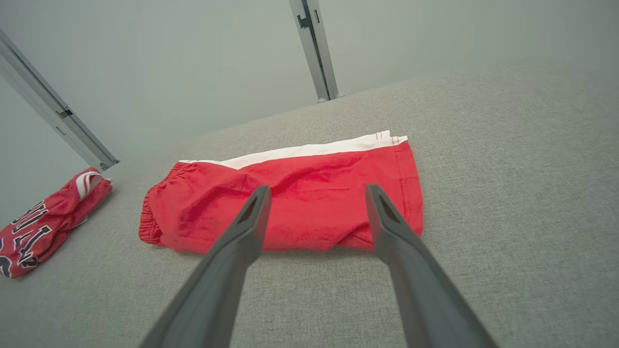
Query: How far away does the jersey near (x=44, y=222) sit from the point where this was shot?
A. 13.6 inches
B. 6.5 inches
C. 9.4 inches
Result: A
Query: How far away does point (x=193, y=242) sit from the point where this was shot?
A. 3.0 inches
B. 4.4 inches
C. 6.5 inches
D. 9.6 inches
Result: D
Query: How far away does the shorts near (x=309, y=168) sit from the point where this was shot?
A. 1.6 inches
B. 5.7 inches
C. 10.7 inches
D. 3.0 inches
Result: C
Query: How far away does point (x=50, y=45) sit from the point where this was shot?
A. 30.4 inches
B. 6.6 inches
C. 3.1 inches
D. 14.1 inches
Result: A
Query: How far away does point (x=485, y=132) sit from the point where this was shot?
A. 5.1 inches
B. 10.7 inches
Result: B
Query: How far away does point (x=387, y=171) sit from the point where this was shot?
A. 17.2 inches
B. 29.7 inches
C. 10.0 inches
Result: C
